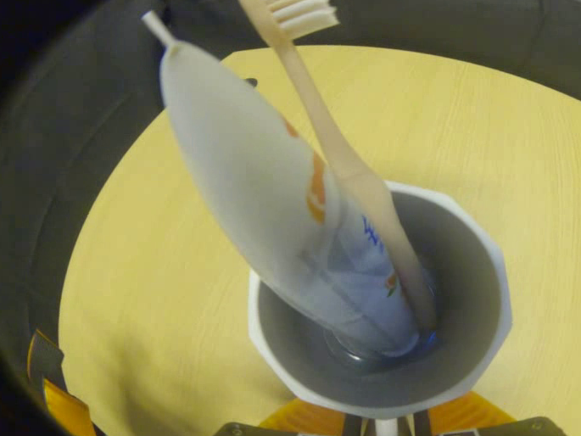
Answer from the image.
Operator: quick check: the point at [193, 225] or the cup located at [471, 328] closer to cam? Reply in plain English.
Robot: Between the point at [193, 225] and the cup located at [471, 328], the lens is nearest to the cup located at [471, 328].
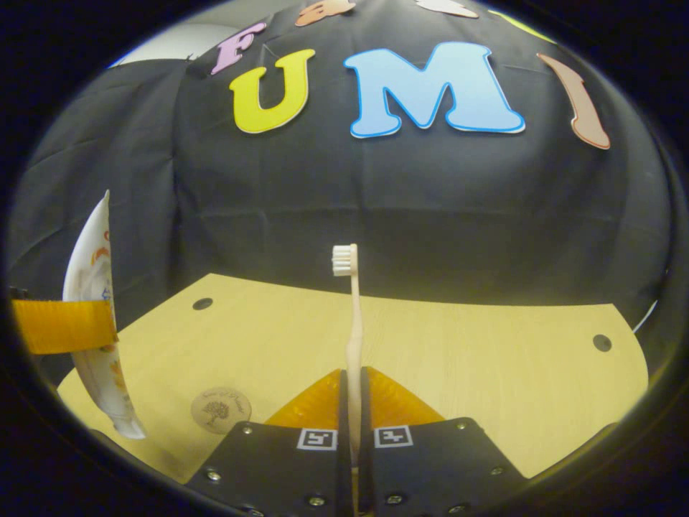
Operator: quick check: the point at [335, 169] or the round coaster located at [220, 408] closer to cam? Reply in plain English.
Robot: Between the point at [335, 169] and the round coaster located at [220, 408], the lens is nearest to the round coaster located at [220, 408].
